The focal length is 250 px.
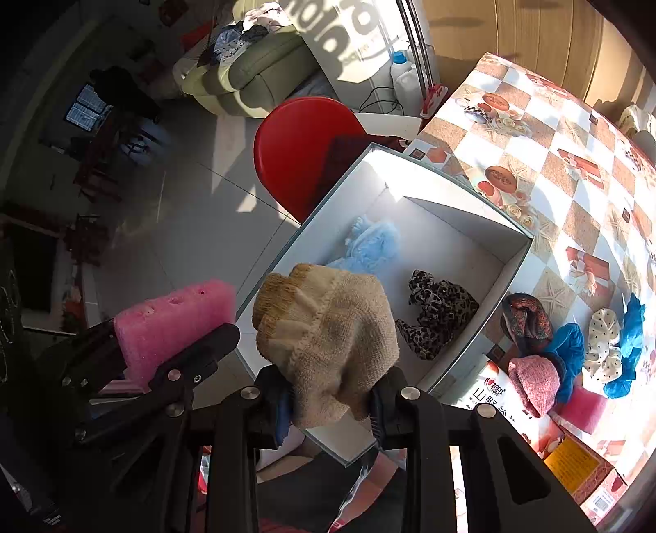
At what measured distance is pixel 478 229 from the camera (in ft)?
0.841

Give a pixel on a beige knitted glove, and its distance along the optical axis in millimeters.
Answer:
(328,340), 82 millimeters

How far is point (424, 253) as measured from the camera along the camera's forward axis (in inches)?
12.16

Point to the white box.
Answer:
(451,213)

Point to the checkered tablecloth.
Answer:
[554, 135]

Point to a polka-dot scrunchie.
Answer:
(603, 345)

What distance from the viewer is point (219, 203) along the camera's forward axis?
1.325 m

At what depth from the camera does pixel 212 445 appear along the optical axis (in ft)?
0.177

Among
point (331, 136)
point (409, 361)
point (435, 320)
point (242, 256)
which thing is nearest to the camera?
point (435, 320)

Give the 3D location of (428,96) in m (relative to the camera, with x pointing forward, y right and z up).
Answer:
(0.696, 0.359, 0.673)

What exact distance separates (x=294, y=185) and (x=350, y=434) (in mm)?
578

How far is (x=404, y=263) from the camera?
0.316 metres

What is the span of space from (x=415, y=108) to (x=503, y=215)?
0.927 meters

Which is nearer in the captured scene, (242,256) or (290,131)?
(290,131)

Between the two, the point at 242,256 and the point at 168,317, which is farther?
the point at 242,256

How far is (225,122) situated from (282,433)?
81.79 inches

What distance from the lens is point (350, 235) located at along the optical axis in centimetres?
32.9

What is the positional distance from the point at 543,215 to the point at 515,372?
0.733ft

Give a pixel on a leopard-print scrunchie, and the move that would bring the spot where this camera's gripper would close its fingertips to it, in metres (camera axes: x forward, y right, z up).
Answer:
(439,312), offset (0.117, 0.113, 0.003)

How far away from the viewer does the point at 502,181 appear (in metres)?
0.282

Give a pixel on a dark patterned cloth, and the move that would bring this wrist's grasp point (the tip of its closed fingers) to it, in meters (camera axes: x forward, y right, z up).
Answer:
(529, 320), offset (0.070, 0.204, -0.005)

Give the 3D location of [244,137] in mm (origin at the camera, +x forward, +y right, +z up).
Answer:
(1380, -559, 919)

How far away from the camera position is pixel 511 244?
22.2cm
